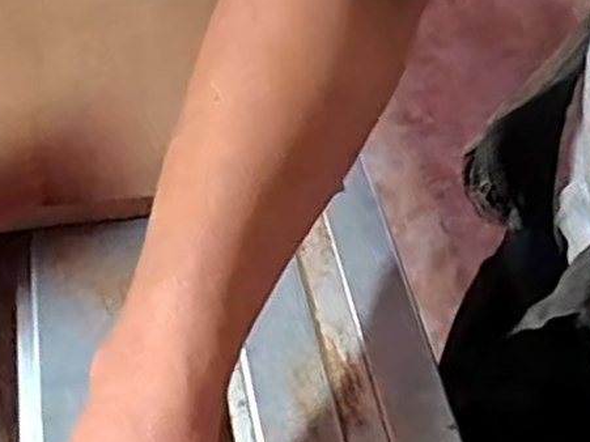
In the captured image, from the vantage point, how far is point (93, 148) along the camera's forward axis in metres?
0.505

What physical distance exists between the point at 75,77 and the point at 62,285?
5.82 inches

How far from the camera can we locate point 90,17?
582 mm

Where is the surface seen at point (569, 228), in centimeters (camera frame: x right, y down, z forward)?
(14.1, 0.4, 45.4)

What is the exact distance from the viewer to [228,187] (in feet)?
1.059

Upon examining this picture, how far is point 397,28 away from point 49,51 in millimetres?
270

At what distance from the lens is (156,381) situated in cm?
30.0

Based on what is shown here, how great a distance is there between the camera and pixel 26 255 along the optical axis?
1.570 feet

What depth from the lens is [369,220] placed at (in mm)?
521

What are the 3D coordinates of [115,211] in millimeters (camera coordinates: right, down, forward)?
(-105, -6, 491)

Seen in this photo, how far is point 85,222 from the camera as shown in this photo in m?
0.490

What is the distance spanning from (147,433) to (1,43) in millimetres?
357

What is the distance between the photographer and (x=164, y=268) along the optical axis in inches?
12.47

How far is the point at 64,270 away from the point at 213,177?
18.4 centimetres

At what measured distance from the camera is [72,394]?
1.422 ft

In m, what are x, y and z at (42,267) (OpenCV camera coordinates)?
(-0.143, 0.026, 0.473)

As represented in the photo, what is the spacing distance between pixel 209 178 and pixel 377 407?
0.176 metres

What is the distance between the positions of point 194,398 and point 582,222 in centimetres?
23.5
